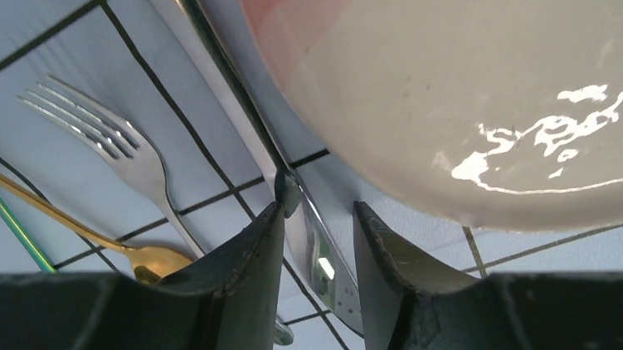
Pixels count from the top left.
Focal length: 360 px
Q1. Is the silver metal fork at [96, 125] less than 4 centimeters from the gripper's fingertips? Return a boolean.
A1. False

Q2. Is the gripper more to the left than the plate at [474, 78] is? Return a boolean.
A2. True

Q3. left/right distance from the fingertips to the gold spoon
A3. Roughly 7.6 centimeters left for the gold spoon.

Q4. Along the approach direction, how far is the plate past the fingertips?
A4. 1.4 centimeters in the pointing direction.

